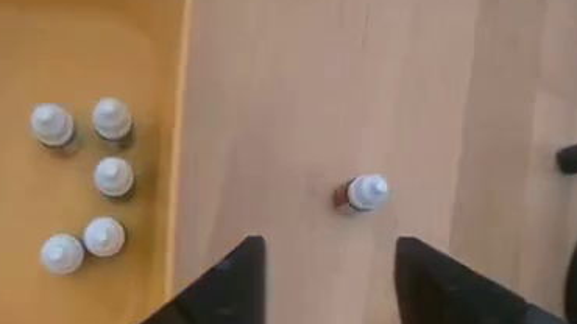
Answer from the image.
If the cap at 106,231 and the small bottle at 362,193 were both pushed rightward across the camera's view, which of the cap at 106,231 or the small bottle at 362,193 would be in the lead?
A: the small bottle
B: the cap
A: the small bottle
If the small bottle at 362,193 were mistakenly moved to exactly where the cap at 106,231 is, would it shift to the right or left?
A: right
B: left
B: left
